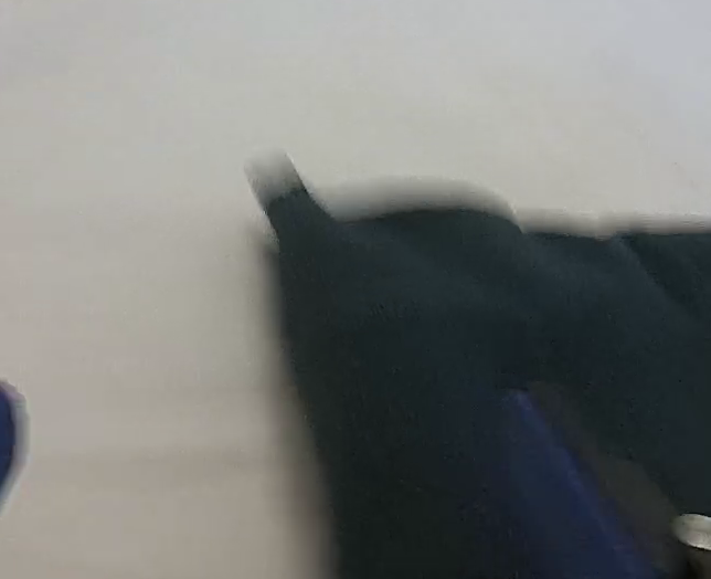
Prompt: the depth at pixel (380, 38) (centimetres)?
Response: Roughly 60.6 centimetres from the viewpoint.

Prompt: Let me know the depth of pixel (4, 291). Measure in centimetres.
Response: Roughly 33.6 centimetres from the viewpoint.

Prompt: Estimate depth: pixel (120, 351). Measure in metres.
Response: Depth: 0.310 metres.

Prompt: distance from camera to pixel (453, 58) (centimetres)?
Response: The camera is 57.6 centimetres from pixel (453, 58).

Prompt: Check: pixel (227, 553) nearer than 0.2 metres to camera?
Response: No.

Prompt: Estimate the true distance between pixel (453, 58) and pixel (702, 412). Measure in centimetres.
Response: It's about 40.5 centimetres.

